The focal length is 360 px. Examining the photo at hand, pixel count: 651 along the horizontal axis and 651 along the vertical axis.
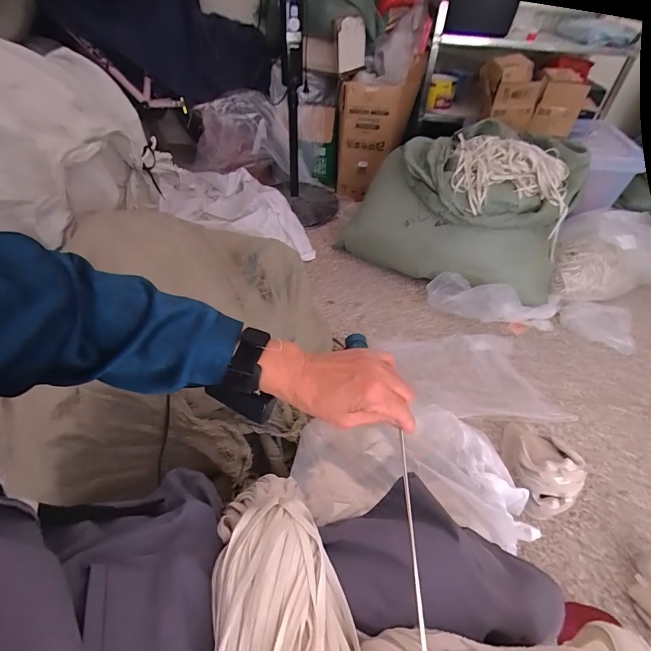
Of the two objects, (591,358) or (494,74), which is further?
(494,74)

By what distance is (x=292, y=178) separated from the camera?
1450 millimetres

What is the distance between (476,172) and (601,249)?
49.9 cm

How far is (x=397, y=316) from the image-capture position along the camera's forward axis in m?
1.16

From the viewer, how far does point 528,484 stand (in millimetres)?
749

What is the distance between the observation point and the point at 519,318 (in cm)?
112.2

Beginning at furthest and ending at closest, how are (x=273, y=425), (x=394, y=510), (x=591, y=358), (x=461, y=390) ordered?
1. (x=591, y=358)
2. (x=461, y=390)
3. (x=273, y=425)
4. (x=394, y=510)

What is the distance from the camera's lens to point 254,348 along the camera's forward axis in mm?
330

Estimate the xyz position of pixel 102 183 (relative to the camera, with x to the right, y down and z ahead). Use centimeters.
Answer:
(-47.7, -30.3, 77.9)

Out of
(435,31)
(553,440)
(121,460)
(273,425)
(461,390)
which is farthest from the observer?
(435,31)

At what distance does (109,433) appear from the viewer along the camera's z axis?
53.3 cm

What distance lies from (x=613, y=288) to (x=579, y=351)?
0.864ft

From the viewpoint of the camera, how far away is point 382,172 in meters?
1.22

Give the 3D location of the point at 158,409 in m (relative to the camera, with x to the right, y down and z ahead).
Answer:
(-0.245, 0.123, 0.532)

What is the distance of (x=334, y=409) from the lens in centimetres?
33.0

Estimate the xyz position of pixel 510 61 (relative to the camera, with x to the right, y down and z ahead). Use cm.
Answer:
(59.1, -84.1, 116.1)

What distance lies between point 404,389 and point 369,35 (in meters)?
1.40

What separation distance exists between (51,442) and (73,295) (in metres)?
0.35

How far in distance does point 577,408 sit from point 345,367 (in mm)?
914

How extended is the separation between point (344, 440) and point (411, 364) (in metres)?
0.36

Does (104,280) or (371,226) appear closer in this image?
(104,280)

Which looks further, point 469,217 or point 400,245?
point 400,245

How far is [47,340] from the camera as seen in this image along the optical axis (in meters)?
0.26
